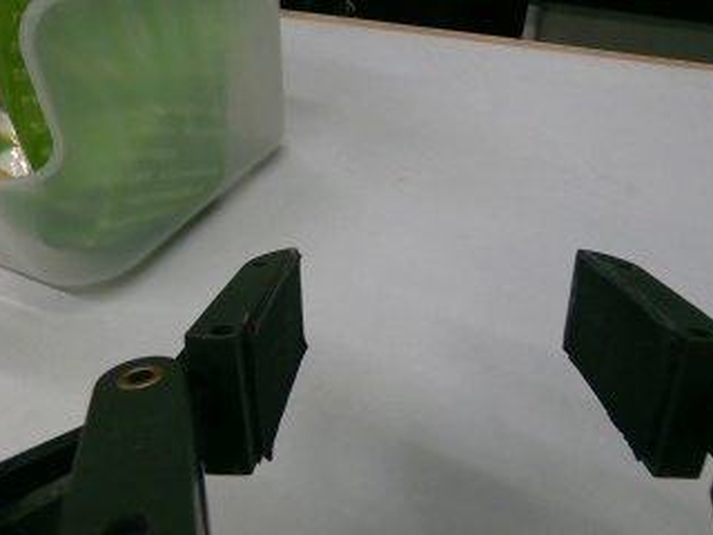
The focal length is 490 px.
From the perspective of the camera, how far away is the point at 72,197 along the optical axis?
0.483 ft

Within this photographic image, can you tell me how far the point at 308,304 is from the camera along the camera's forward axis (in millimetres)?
167

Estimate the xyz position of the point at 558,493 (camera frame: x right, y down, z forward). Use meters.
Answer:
(0.050, 0.056, 0.116)

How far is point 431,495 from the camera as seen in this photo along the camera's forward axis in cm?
11.8

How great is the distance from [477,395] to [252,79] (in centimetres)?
15.3

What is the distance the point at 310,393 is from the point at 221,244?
0.079 m

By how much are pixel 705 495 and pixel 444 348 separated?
2.98 inches

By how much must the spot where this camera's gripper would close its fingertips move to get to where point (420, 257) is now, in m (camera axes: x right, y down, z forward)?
(0.007, -0.010, 0.071)

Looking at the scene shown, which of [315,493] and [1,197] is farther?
[1,197]

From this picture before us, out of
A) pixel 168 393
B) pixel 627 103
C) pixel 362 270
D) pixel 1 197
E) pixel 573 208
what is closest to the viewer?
pixel 168 393

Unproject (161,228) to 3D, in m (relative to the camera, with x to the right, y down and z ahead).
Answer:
(-0.070, -0.014, 0.182)

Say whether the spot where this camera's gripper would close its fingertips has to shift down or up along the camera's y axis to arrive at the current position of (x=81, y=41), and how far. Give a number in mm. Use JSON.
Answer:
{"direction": "up", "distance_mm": 65}

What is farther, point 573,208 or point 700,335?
point 573,208

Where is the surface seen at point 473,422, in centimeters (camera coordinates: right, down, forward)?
(3.2, 4.3, 13.1)

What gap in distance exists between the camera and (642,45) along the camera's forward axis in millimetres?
1357

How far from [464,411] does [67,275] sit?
0.436 ft

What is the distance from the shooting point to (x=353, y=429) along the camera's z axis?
13.2 cm

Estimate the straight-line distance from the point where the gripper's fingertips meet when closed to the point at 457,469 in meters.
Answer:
0.047

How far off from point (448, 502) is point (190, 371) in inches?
3.02

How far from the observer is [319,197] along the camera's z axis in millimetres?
214

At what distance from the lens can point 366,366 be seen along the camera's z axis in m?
0.147

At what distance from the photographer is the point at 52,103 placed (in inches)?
5.09

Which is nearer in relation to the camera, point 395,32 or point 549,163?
point 549,163

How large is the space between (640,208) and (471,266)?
0.283ft

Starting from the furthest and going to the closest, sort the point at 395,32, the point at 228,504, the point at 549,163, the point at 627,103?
the point at 395,32
the point at 627,103
the point at 549,163
the point at 228,504

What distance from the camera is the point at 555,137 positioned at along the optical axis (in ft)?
0.808

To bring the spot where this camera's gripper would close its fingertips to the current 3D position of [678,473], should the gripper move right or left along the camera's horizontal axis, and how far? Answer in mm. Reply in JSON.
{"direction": "right", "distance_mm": 33}
